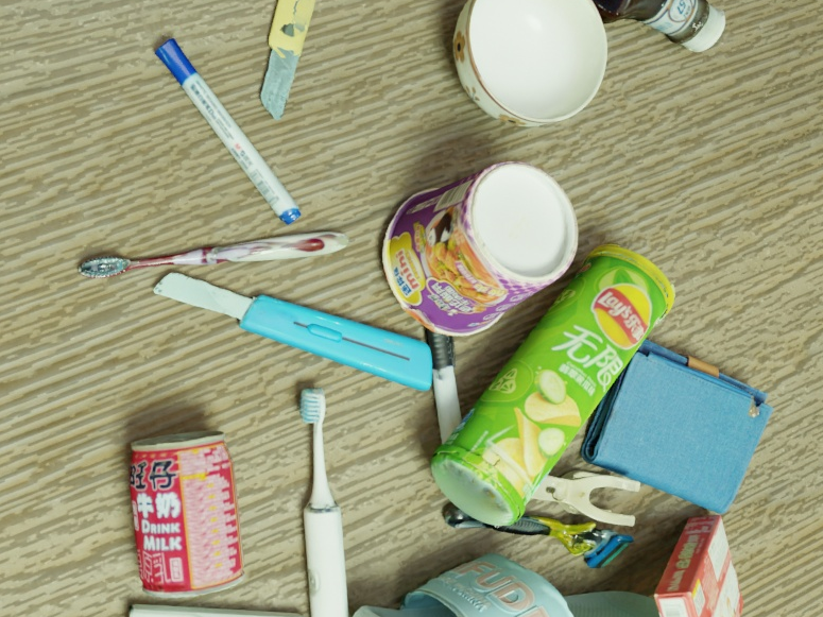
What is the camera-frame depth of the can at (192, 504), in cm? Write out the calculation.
Edges: (177, 434), (192, 595)
Actual span across the line of sight ~ 10.2 cm
Span in pixels = sqrt((192 - 177)**2 + (595 - 434)**2) = 162 px
Focal length ~ 970 px
Depth = focal length * actual span / span in pixels = 970 * 10.2 / 162 = 61.1 cm
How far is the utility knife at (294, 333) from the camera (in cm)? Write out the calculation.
Edges: (161, 279), (433, 370)
Actual span across the line of sight ~ 19.7 cm
Span in pixels = sqrt((433 - 161)**2 + (370 - 279)**2) = 287 px
Depth = focal length * actual span / span in pixels = 970 * 19.7 / 287 = 66.6 cm
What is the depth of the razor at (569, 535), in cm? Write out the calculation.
Edges: (444, 504), (619, 554)
Actual span across the line of sight ~ 13.4 cm
Span in pixels = sqrt((619 - 444)**2 + (554 - 504)**2) = 182 px
Depth = focal length * actual span / span in pixels = 970 * 13.4 / 182 = 71.4 cm
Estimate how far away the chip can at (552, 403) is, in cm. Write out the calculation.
Edges: (650, 261), (458, 508)
Actual span across the line of sight ~ 22.0 cm
Span in pixels = sqrt((650 - 458)**2 + (508 - 261)**2) = 313 px
Depth = focal length * actual span / span in pixels = 970 * 22.0 / 313 = 68.2 cm
